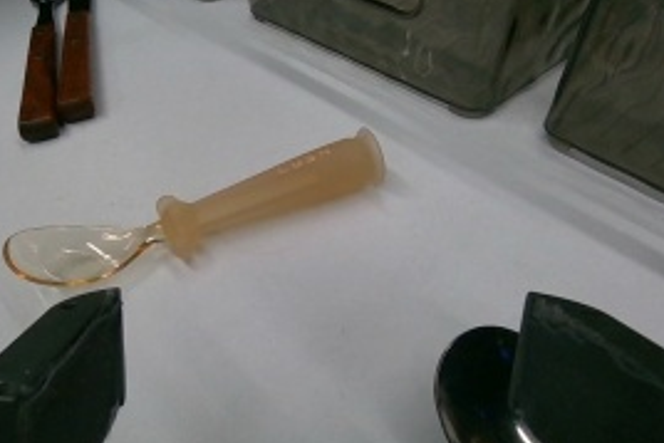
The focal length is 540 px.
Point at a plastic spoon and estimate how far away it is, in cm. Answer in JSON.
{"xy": [58, 256], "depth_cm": 18.7}
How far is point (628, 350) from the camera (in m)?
0.072
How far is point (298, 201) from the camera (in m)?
0.187
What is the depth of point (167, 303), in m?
0.171
